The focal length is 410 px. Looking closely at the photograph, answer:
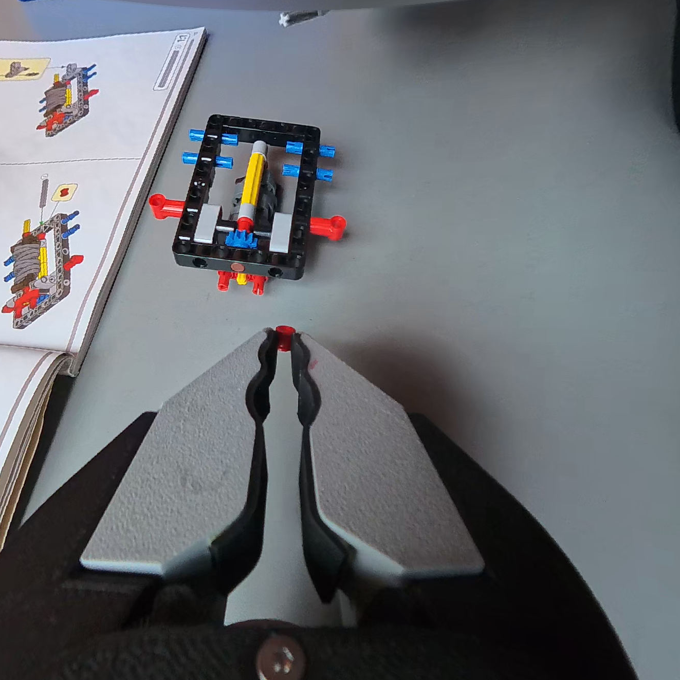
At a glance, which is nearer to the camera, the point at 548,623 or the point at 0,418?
the point at 548,623

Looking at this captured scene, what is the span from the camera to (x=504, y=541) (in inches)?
2.75

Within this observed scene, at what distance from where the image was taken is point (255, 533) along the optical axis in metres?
0.07

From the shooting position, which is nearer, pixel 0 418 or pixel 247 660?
pixel 247 660

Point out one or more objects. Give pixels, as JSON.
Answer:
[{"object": "red bush", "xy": [283, 338]}]

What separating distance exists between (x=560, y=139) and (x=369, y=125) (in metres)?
0.10

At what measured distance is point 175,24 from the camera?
319 mm

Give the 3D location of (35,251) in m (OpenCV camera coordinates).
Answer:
(-0.169, -0.048, 0.211)

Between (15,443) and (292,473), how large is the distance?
0.11 meters

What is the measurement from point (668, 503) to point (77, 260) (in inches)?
10.75

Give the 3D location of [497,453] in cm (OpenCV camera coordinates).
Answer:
(5.6, 4.3, 15.9)

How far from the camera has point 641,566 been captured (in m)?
0.14

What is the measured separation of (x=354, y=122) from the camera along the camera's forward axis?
0.25 meters

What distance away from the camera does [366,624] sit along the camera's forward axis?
0.06 metres

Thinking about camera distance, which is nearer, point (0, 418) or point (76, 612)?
point (76, 612)

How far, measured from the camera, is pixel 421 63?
27.3 centimetres

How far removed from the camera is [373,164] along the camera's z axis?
0.23 metres

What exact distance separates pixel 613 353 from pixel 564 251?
0.05 meters
